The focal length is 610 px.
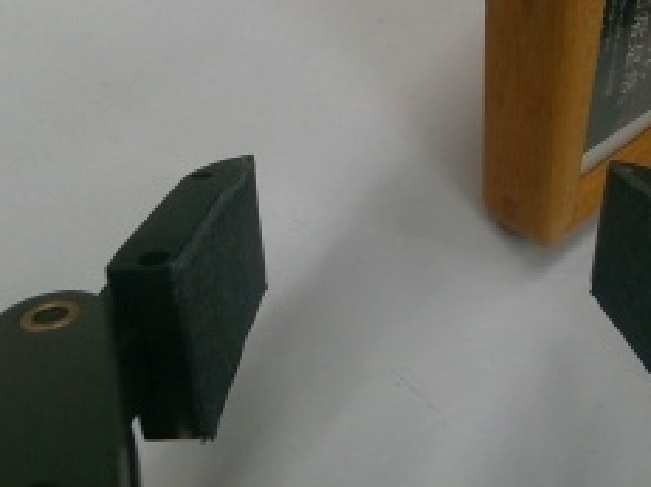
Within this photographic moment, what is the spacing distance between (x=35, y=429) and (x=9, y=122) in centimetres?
12.0

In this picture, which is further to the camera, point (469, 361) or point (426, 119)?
point (426, 119)

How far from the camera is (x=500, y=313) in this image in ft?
0.48

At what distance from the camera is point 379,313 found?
14.3 cm

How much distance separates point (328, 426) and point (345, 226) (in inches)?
1.91

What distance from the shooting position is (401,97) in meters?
0.18

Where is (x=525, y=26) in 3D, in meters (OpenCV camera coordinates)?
(0.039, -0.043, 0.116)

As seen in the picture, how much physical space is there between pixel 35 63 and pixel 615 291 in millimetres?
151

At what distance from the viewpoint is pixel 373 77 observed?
178 millimetres

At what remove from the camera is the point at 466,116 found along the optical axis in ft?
0.57

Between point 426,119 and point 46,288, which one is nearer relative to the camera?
point 46,288

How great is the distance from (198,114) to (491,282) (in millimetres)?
88

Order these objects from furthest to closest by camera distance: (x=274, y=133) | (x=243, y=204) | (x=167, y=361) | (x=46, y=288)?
1. (x=274, y=133)
2. (x=46, y=288)
3. (x=243, y=204)
4. (x=167, y=361)

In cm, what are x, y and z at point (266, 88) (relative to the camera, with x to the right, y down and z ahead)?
(-1.6, -4.3, 17.1)

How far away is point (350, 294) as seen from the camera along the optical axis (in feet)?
0.47

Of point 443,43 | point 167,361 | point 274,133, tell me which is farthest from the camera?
point 443,43

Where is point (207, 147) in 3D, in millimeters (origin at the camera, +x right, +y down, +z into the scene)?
(-30, -25, 159)

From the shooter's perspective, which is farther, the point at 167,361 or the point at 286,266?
the point at 286,266

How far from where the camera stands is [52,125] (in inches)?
6.18

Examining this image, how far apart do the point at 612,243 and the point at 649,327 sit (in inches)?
0.63

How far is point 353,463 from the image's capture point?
5.00 inches

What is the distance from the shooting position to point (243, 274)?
0.317 ft

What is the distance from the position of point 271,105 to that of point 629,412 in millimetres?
119
